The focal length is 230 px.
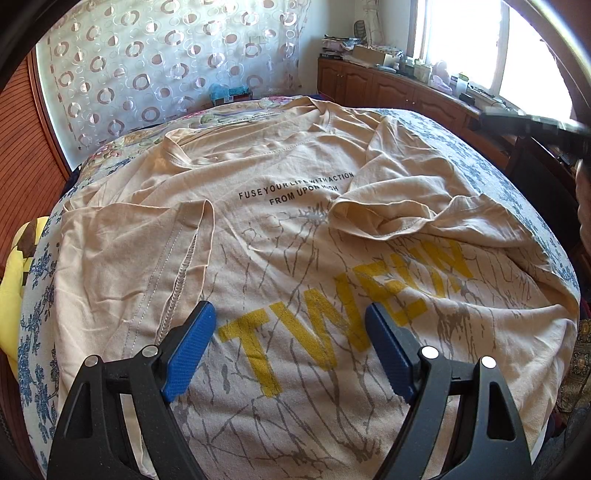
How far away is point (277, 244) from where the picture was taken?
0.142 meters

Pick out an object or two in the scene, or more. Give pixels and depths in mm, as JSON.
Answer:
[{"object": "bed", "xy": [474, 163], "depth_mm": 237}, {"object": "shirt", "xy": [296, 236], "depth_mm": 145}]

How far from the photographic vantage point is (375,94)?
126.3 cm

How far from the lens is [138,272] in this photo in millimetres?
127

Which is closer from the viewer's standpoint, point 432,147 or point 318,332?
point 318,332

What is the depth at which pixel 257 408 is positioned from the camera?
0.085 m

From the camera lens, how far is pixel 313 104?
281 mm

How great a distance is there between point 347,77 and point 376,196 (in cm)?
184.9

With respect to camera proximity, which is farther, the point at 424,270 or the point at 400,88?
the point at 400,88

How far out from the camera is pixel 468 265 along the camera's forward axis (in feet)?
0.409

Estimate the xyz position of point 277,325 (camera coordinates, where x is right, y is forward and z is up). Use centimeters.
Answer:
(-0.6, 11.1, -3.9)

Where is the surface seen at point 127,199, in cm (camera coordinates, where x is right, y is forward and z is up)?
(-14.7, 16.7, 4.4)

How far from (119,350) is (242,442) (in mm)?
85

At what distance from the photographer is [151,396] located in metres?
0.048

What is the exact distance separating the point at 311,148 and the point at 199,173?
110 millimetres

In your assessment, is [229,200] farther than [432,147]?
No

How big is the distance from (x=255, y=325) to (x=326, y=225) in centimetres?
7.7

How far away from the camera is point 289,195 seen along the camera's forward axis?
16.6 cm
